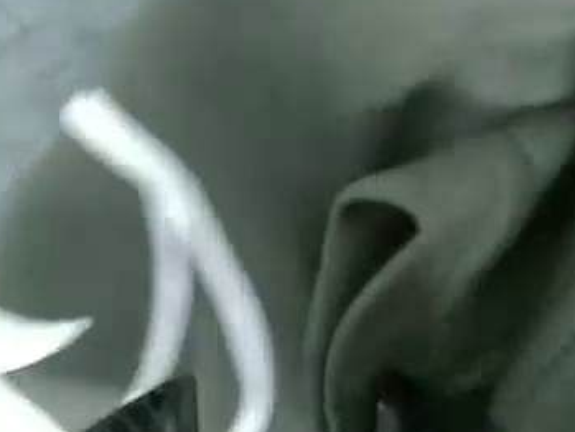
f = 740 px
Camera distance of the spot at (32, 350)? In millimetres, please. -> ~124 millimetres.
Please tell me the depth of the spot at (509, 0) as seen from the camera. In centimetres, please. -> ~11.0 centimetres.
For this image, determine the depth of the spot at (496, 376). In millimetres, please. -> ~122 millimetres.
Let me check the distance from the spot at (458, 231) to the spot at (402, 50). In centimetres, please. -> ~2.8 centimetres.
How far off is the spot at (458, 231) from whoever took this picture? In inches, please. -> ~4.5 inches.
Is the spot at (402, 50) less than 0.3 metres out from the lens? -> Yes.
